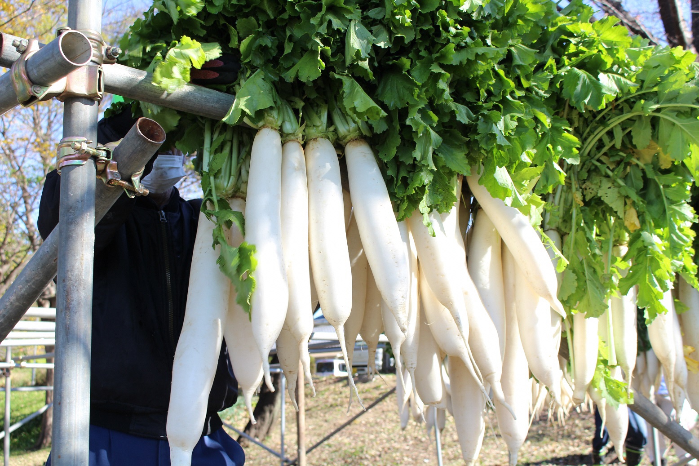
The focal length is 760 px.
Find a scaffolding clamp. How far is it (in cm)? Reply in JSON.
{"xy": [101, 163], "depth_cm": 97.8}
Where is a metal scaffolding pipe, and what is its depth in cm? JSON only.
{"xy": [159, 96], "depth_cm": 106.8}
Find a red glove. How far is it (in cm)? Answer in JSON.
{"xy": [217, 71], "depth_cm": 115.7}
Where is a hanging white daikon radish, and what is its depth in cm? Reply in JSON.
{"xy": [266, 242], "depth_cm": 111.8}
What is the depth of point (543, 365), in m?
1.38
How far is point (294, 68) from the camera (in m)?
1.13
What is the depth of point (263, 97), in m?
1.11
